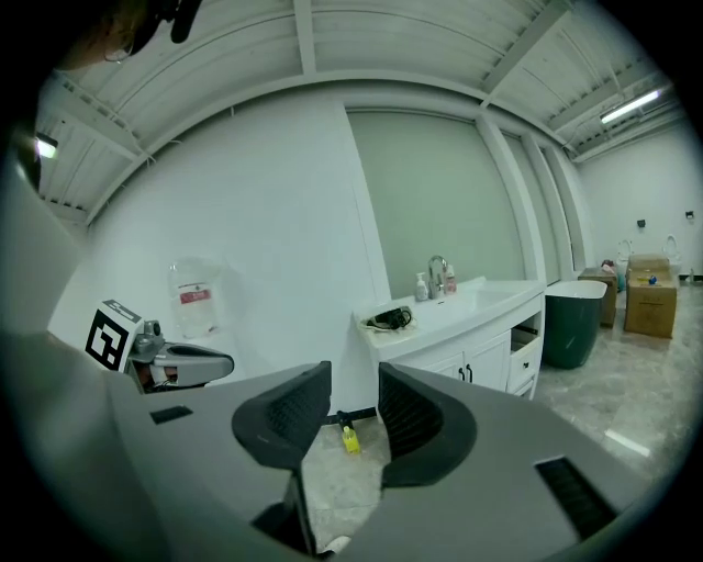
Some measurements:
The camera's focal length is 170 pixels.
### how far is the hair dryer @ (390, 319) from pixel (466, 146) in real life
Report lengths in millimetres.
approximately 2038 mm

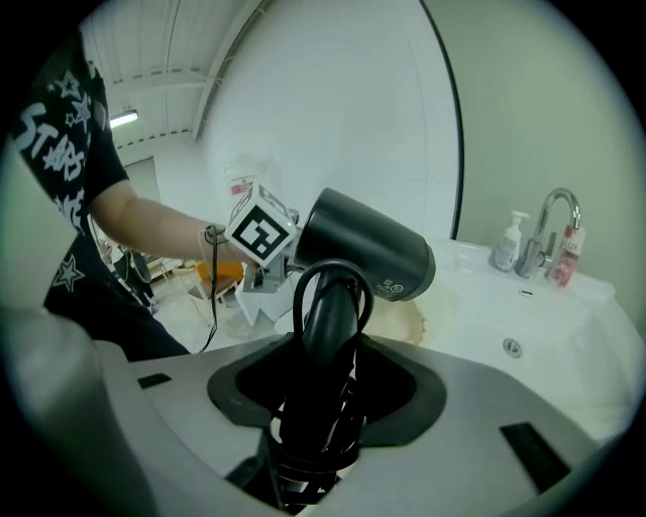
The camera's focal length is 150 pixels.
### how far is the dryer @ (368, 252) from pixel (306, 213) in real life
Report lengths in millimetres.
approximately 807 mm

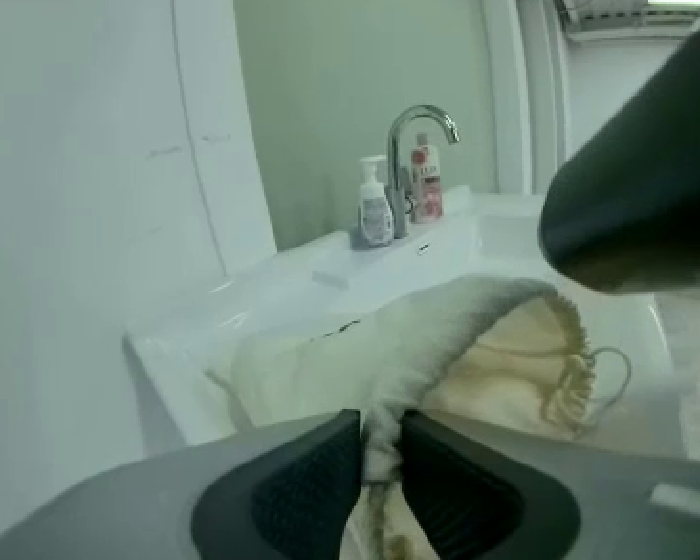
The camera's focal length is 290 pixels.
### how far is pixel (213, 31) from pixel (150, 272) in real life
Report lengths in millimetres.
approximately 348 mm

